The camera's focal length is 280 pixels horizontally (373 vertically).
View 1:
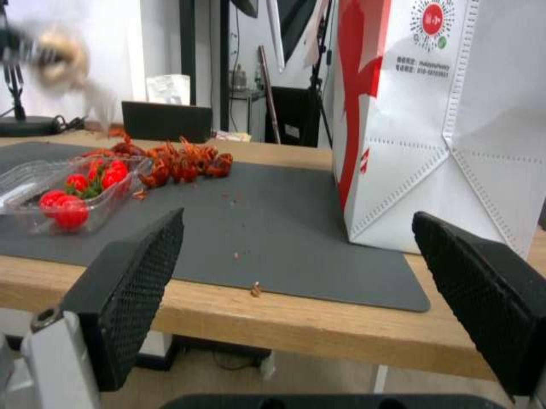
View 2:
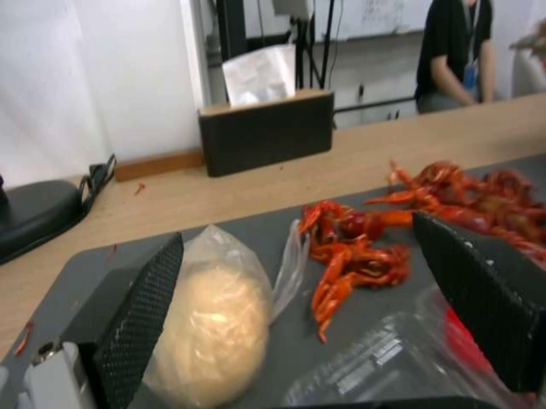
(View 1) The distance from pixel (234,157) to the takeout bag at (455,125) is 491 mm.
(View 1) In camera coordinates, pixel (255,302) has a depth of 245 mm.
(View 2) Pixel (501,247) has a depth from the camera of 85 mm.
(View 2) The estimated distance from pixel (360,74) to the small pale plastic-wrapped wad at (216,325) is 2942 mm.
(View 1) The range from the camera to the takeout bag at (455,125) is 292 mm.
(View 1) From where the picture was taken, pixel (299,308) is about 240 mm away.
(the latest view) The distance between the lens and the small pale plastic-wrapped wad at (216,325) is 167 mm.
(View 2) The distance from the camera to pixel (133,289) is 83 mm.
